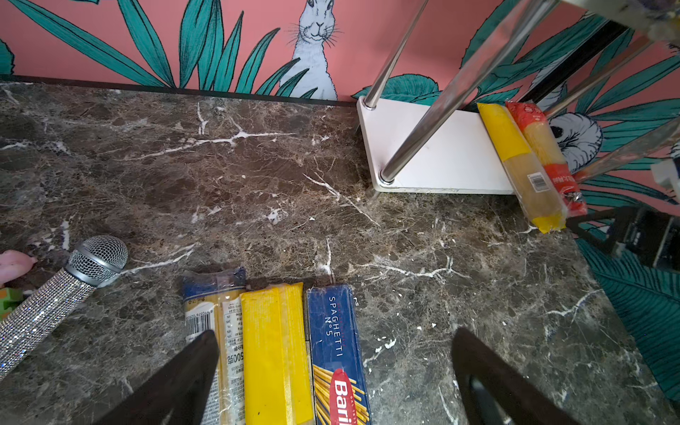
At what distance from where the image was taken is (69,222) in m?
0.316

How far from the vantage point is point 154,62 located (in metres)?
0.426

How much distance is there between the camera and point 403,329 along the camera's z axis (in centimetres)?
37.7

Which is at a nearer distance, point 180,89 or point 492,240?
point 180,89

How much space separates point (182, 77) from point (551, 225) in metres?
0.748

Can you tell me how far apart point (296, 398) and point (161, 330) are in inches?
7.22

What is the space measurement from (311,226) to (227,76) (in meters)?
0.332

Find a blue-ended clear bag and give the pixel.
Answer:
(217, 316)

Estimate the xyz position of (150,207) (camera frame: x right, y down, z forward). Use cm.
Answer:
(-26.9, 0.3, 35.2)

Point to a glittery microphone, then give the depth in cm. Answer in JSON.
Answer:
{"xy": [55, 294], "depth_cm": 25.1}

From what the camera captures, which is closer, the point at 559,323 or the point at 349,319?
the point at 349,319

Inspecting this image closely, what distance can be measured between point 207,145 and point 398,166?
1.072ft

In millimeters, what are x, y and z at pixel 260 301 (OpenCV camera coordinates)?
(-94, 116, 308)

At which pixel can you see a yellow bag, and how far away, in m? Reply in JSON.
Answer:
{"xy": [273, 353], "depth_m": 0.288}

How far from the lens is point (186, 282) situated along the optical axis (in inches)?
12.00

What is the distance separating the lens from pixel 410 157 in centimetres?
34.5

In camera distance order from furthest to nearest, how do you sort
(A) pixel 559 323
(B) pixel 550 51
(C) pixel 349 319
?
(B) pixel 550 51
(A) pixel 559 323
(C) pixel 349 319

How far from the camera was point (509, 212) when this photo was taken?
0.559 metres

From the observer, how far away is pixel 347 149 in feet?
1.645

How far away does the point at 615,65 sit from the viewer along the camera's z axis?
0.462 metres
